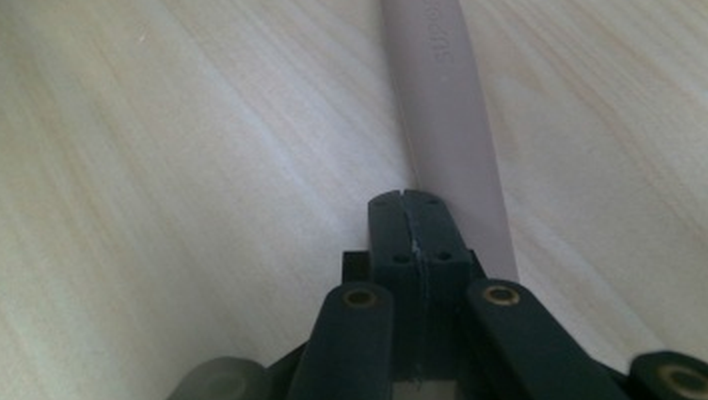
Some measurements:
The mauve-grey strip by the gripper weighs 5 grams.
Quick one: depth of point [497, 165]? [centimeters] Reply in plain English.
Maybe 11.5 cm.
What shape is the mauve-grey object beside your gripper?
The part in view is a long, smooth strip with slightly curved edges.
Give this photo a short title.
Black gripper above a mauve-grey strip
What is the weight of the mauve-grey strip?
5 grams
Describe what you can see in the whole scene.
A black gripper with its fingers together reaches in from the bottom of the view. Next to its tips, a smooth mauve-grey strip with raised lettering runs up past the top edge. Beneath them is a pale surface with a wood-grain pattern.
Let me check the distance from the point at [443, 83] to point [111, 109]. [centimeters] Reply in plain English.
The distance is about 9.8 cm.
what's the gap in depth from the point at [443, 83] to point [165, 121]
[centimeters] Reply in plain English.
Roughly 3.2 cm farther from the camera.
